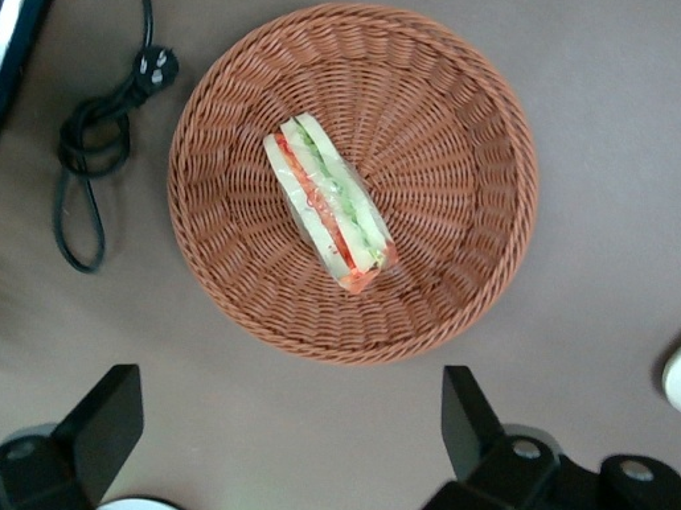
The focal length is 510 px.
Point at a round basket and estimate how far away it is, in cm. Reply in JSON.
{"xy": [463, 123], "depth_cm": 42.7}
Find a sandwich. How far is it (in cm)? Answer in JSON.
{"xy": [331, 204], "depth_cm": 36.8}
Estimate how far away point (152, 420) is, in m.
0.536
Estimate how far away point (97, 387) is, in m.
0.130
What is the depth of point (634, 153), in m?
0.436
